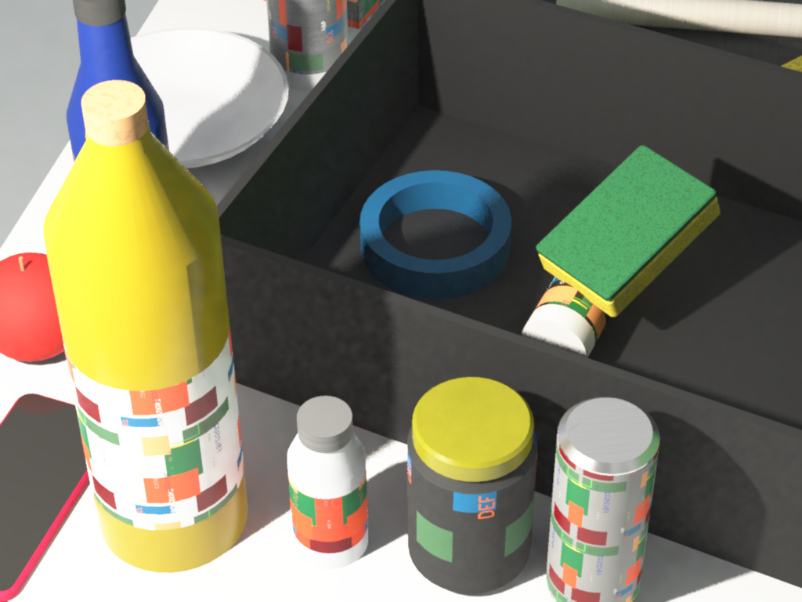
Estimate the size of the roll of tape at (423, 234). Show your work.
Physical size ≈ 9.8 cm
Opposite edges: (360, 234), (510, 234)
Apparent size = 510 - 360 = 150 px
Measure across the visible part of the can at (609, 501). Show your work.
Physical size ≈ 5.2 cm
Opposite edges: (552, 497), (650, 504)
Apparent size = sqrt((650 - 552)^2 + (504 - 497)^2) = 98 px
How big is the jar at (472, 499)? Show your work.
Physical size ≈ 12.5 cm
Opposite edges: (472, 377), (472, 592)
Apparent size = 592 - 377 = 215 px
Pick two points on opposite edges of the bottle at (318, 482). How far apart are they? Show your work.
Physical size ≈ 4.2 cm
Opposite edges: (289, 484), (366, 480)
Apparent size = sqrt((366 - 289)^2 + (484 - 480)^2) = 77 px
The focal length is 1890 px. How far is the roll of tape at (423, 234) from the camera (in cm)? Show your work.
Depth = focal length * physical size / apparent size = 1890 * 9.8 / 150 = 123.5 cm
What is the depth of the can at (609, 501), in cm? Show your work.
Depth = focal length * physical size / apparent size = 1890 * 5.2 / 98 = 100.3 cm
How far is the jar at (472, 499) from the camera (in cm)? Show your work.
Depth = focal length * physical size / apparent size = 1890 * 12.5 / 215 = 109.9 cm
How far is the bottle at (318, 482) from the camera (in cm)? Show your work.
Depth = focal length * physical size / apparent size = 1890 * 4.2 / 77 = 103.1 cm
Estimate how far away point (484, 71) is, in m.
1.324
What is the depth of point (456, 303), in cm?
123.0
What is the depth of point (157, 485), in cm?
102.6
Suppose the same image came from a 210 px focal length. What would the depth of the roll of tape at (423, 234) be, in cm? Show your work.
Depth = focal length * physical size / apparent size = 210 * 9.8 / 150 = 13.7 cm
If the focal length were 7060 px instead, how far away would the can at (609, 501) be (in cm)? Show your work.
Depth = focal length * physical size / apparent size = 7060 * 5.2 / 98 = 374.6 cm
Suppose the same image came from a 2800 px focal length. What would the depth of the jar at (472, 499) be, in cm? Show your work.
Depth = focal length * physical size / apparent size = 2800 * 12.5 / 215 = 162.8 cm
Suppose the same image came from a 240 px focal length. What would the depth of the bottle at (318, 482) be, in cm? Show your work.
Depth = focal length * physical size / apparent size = 240 * 4.2 / 77 = 13.1 cm
